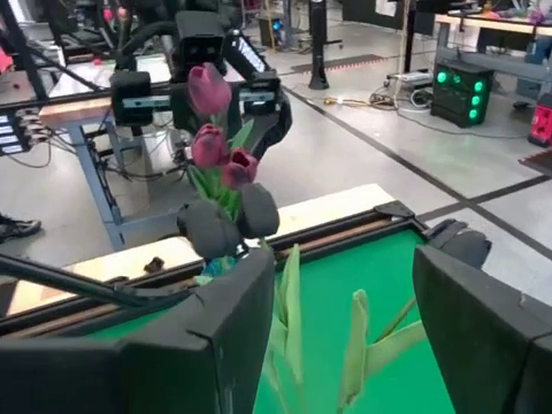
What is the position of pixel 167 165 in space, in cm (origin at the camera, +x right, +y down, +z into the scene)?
(-71.4, -27.9, 254.4)

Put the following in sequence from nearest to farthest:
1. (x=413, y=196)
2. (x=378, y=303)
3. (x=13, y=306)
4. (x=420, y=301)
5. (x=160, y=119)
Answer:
(x=420, y=301)
(x=160, y=119)
(x=378, y=303)
(x=13, y=306)
(x=413, y=196)

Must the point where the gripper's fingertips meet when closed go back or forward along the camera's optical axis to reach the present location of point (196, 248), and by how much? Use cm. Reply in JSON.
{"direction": "forward", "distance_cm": 16.6}

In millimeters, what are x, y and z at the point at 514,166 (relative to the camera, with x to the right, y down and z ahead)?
(1682, -288, 2512)

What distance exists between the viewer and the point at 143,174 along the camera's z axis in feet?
8.10

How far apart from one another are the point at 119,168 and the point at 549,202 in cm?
269.3

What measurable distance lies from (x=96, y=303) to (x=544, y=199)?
2.47 m

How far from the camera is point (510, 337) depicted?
6.2cm

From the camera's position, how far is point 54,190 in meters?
2.73

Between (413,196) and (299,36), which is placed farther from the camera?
(299,36)

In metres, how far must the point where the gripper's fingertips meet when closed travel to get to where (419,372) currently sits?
0.44

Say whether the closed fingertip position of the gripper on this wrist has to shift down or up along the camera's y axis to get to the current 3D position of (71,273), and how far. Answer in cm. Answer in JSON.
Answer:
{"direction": "down", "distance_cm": 7.6}

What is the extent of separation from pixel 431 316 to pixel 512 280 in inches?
75.00

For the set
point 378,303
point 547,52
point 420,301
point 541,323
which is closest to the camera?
point 541,323

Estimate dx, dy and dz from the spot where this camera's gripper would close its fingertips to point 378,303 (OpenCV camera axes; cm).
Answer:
(14.1, 13.1, 46.3)

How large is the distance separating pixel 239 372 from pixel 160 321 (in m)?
0.02

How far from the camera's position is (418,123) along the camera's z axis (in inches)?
129.25

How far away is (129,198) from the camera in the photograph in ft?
7.40

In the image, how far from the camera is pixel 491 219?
2045 millimetres

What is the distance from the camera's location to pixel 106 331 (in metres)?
0.59

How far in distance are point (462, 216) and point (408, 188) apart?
0.41 m

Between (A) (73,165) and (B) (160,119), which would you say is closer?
(B) (160,119)

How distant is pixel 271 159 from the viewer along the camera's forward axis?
295.0 cm

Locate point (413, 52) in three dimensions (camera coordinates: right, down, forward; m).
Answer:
(1.611, -1.814, 4.259)

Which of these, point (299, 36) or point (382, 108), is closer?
point (382, 108)

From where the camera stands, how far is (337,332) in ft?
1.76

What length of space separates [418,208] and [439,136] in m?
1.13
